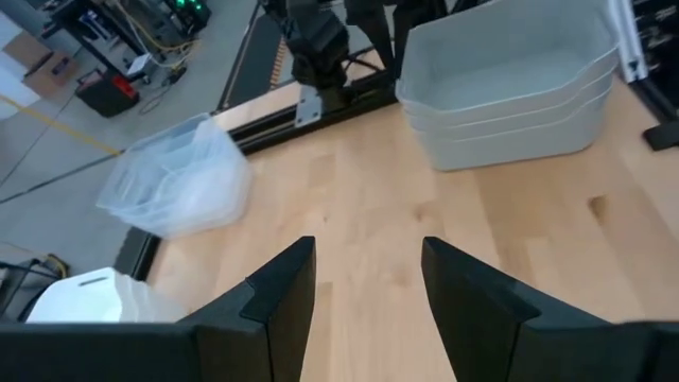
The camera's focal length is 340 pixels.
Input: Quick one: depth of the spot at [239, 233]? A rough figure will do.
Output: 0.53 m
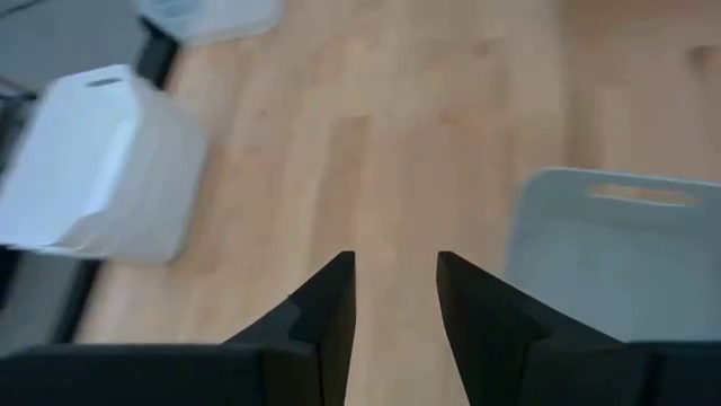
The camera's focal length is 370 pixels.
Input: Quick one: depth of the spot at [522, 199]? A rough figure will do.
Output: 0.24 m
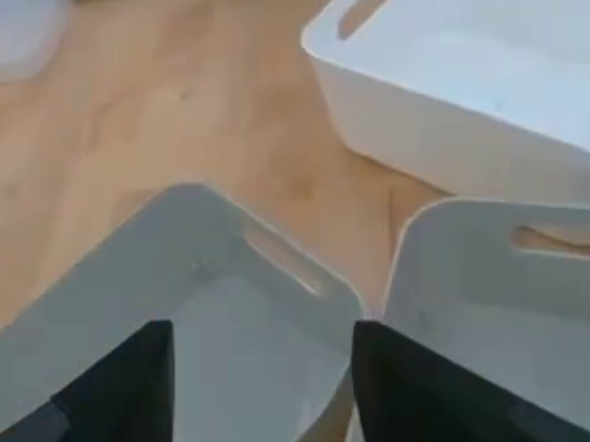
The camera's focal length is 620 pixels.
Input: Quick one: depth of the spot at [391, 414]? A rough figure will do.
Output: 0.09 m
